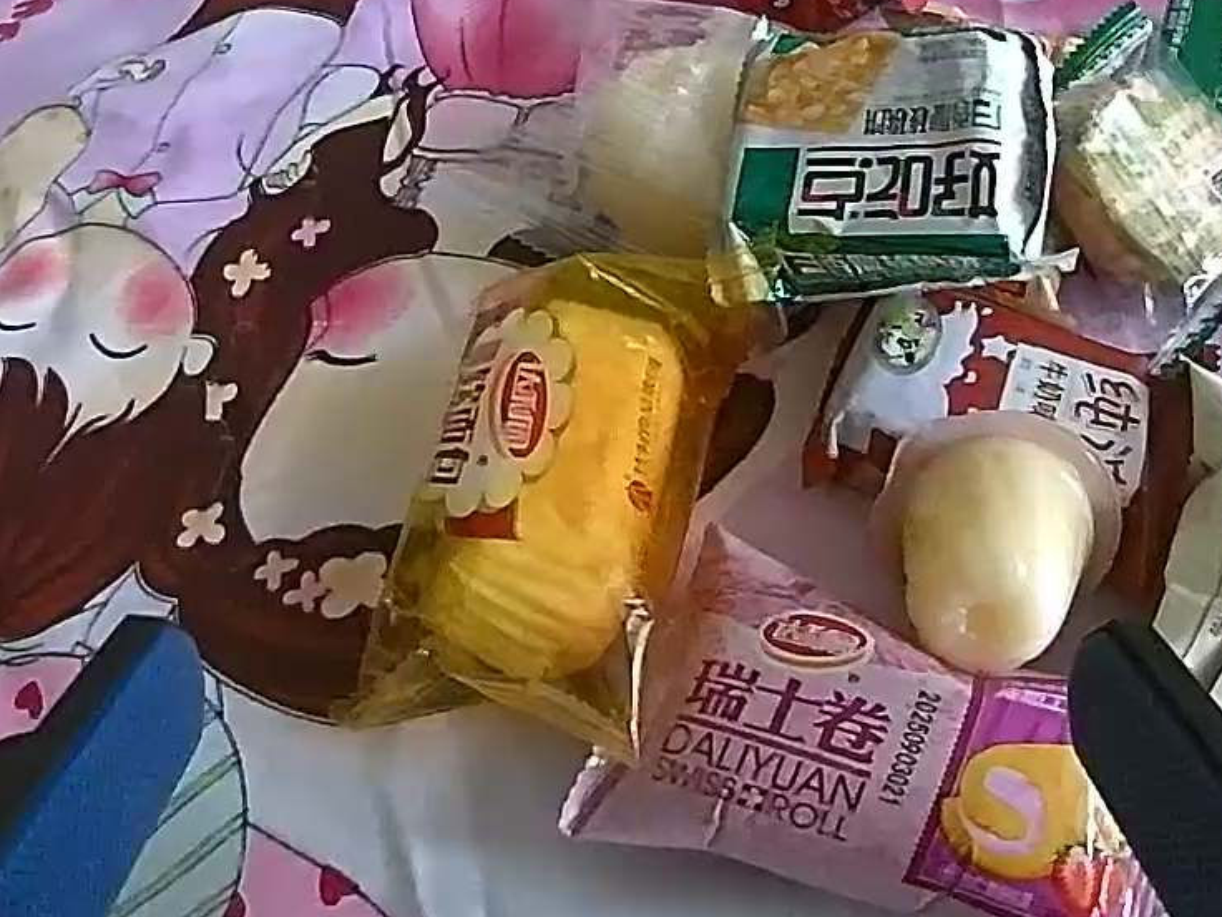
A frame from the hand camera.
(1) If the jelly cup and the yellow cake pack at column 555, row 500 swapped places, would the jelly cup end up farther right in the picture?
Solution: No
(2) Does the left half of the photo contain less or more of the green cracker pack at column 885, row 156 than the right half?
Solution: Less
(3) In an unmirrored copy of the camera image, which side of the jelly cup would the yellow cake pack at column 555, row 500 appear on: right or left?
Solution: Left
